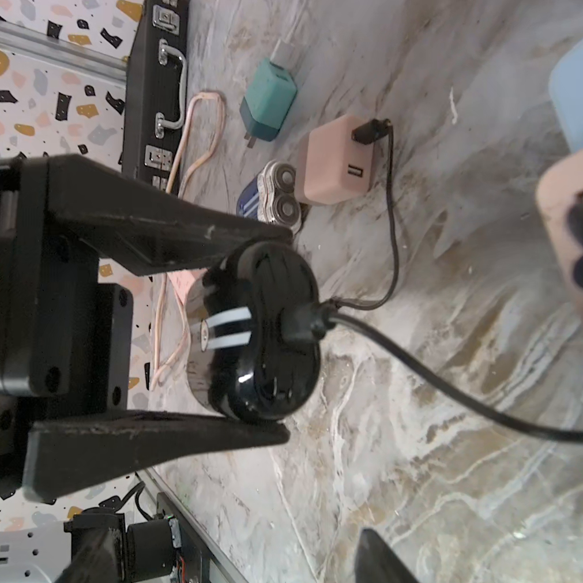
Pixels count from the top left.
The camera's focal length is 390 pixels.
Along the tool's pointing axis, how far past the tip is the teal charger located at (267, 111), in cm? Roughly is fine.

30

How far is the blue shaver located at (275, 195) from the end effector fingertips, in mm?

238

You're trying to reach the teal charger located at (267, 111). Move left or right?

right

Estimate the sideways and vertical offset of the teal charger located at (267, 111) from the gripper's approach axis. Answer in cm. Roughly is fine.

right by 2 / up by 10

